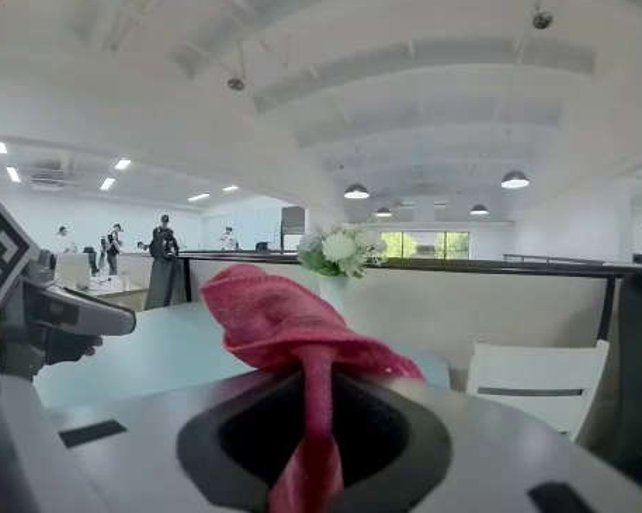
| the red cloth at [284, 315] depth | 0.11 m. |
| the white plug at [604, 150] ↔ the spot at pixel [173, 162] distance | Not in this picture. |
